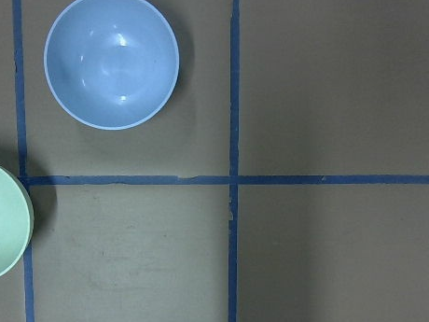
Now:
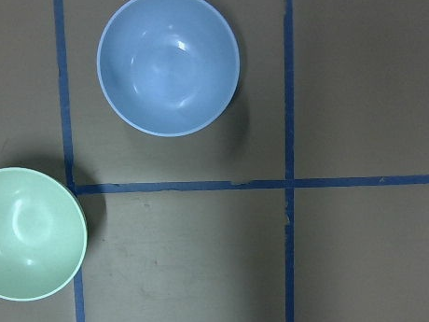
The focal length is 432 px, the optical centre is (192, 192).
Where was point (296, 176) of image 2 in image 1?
[240, 173]
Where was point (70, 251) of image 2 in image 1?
[16, 238]
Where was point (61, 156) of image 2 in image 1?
[15, 148]
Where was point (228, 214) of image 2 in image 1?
[173, 208]
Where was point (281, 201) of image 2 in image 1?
[225, 196]
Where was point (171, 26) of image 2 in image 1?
[119, 26]
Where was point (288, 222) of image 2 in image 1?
[232, 218]
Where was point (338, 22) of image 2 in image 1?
[281, 26]
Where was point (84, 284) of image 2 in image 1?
[34, 272]
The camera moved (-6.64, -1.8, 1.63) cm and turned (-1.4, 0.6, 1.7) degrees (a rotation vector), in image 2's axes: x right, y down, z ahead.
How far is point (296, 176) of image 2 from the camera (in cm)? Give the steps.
Same point in image 1: (240, 173)
Lens distortion: small
With the camera's turn undone = (240, 173) rotated by (1.4, -0.6, -1.7) degrees = (235, 161)
Shift in x = 235 - 296 = -61 px
Pixels from centre = 235 - 192 = 43 px
Depth = (focal length × move right - pixels from centre × move ahead) / shift = (432 × (-6.64) - 43 × 1.63) / (-61) = (-2868.48 - 70.09) / (-61) = -2938.57 / (-61) = 48.2 cm
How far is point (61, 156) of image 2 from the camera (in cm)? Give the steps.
Same point in image 1: (15, 148)
Lens distortion: small
With the camera's turn undone = (15, 148) rotated by (1.4, -0.6, -1.7) degrees = (8, 142)
Shift in x = 8 - 61 = -53 px
Pixels from centre = 8 - 192 = -184 px
Depth = (focal length × move right - pixels from centre × move ahead) / shift = (432 × (-6.64) - (-184) × 1.63) / (-53) = (-2868.48 - (-299.92)) / (-53) = -2568.56 / (-53) = 48.5 cm
